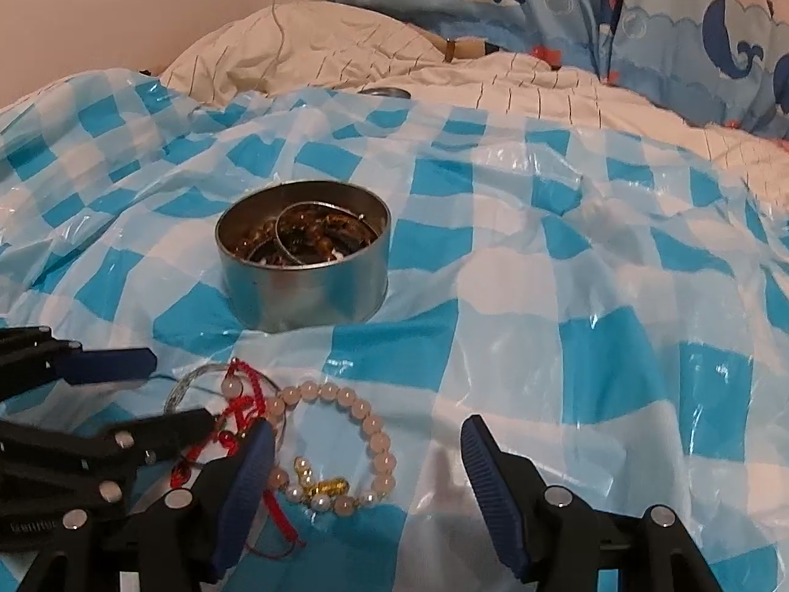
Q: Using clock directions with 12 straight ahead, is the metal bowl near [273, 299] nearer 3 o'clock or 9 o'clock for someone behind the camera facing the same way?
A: 9 o'clock
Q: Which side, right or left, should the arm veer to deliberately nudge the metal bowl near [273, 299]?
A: left
